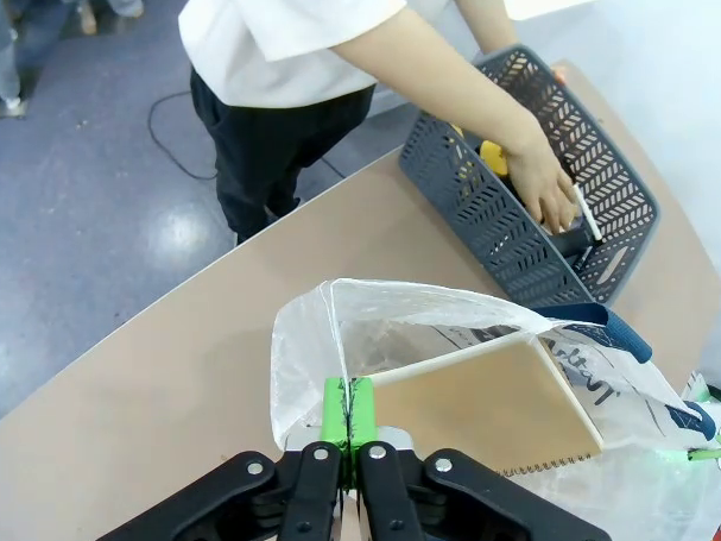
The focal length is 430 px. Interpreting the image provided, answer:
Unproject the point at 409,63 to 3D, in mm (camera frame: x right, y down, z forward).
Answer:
(44, -185, 354)

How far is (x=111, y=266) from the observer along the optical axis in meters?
1.21

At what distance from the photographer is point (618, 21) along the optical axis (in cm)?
107.8

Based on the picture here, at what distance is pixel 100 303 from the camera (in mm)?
1170

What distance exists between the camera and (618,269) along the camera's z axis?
444 mm

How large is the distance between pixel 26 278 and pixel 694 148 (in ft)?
7.37

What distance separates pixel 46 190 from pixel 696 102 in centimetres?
219.4

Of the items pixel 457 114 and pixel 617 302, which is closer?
pixel 457 114

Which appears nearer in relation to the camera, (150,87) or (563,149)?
(563,149)

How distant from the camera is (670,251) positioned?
0.64 meters

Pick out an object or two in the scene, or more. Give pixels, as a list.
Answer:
- tan spiral-bound notebook (491, 404)

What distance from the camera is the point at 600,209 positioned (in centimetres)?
54.8

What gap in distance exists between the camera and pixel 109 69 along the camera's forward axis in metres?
1.39

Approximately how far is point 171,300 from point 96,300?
3.263ft

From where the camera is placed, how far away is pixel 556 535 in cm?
6.7

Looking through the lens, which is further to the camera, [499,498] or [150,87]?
[150,87]

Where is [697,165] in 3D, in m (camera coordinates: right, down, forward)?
(1.130, -0.357, 1.096)

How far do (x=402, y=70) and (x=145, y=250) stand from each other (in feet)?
3.79
